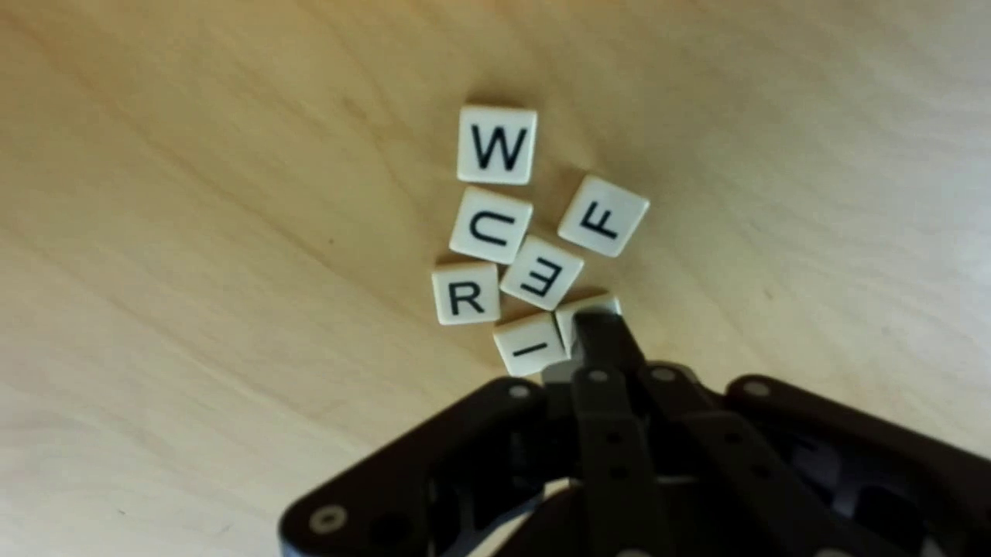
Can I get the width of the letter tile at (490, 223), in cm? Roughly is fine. 2 cm
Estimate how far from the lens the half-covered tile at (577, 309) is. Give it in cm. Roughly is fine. 17 cm
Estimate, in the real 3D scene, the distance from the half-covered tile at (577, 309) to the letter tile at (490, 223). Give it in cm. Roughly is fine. 4 cm
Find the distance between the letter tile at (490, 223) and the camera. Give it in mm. 151 mm
